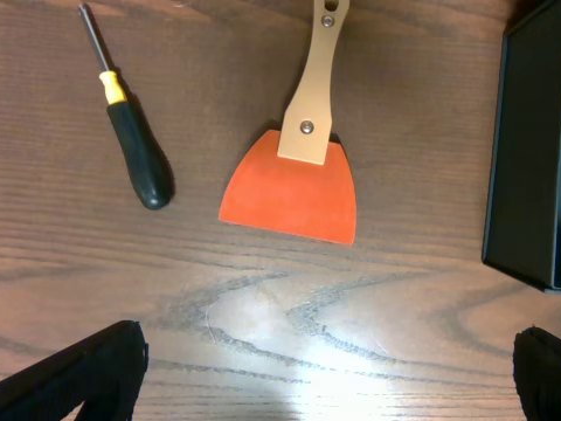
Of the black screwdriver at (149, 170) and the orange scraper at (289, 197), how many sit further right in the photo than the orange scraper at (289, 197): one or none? none
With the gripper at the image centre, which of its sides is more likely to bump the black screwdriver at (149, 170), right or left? left
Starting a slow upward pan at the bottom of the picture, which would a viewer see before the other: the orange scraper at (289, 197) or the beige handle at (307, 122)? the orange scraper
